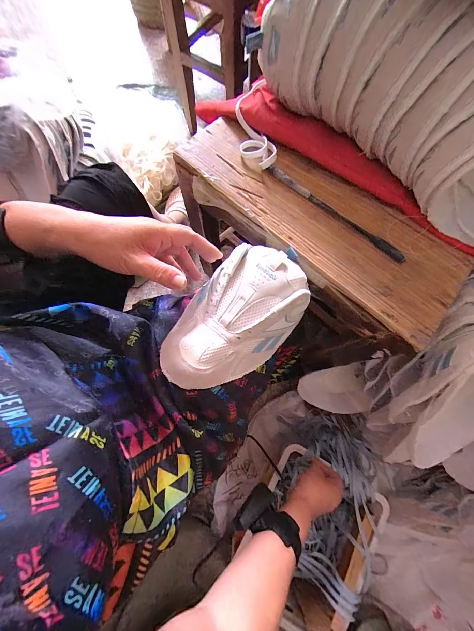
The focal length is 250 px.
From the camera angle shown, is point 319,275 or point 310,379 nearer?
point 319,275

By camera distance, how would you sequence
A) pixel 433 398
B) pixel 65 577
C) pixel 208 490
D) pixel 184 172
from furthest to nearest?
pixel 208 490 → pixel 184 172 → pixel 433 398 → pixel 65 577

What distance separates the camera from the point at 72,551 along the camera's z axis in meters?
0.147

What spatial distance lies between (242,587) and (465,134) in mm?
549

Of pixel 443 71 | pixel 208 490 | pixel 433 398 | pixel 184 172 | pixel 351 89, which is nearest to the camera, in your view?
pixel 443 71

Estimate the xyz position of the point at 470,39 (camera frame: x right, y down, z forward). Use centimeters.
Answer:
(22.3, -26.5, 24.0)

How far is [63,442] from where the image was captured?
0.175 metres

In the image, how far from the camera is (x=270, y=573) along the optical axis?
1.004 feet

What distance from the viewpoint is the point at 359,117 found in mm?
322

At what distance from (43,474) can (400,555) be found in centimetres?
82.0

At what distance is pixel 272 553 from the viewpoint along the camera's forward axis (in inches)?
12.92

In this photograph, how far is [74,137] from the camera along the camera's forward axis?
0.657 m

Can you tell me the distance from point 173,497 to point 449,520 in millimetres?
587

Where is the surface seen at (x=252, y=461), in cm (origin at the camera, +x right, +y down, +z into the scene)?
(4.2, 38.4, 66.5)

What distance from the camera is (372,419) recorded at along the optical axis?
0.546 m

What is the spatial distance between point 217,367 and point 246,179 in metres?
0.267

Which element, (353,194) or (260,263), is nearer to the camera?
(260,263)

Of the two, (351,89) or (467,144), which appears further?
(351,89)

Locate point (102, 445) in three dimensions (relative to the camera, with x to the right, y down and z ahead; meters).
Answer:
(-0.102, 0.099, 0.193)

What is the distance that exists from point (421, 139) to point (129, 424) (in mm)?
457

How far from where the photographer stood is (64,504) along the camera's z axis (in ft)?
0.509

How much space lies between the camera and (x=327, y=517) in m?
0.584

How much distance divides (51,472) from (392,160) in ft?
1.535
